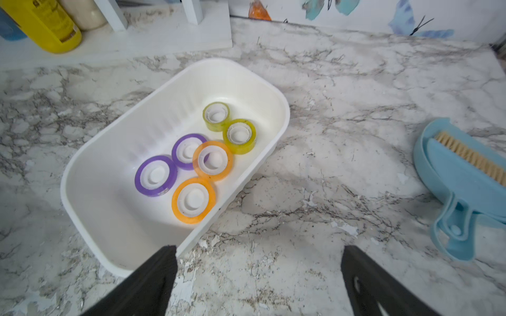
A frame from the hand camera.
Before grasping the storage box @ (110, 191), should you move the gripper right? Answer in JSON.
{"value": false}
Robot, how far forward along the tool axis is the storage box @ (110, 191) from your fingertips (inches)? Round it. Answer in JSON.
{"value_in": 4}
